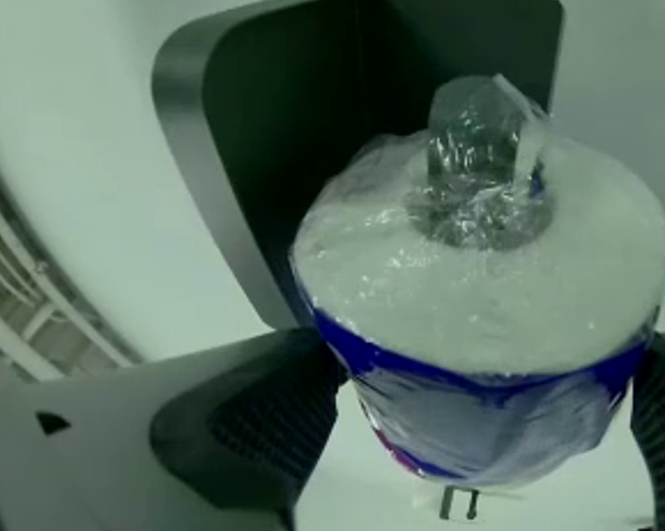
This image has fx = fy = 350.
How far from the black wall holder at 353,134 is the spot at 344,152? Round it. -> 0.01 m
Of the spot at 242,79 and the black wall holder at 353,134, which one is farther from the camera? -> the black wall holder at 353,134
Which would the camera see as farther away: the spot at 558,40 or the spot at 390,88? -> the spot at 390,88
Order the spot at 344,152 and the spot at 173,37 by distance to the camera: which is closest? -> the spot at 173,37
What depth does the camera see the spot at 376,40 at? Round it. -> 0.13 m
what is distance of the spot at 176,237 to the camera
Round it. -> 0.40 m
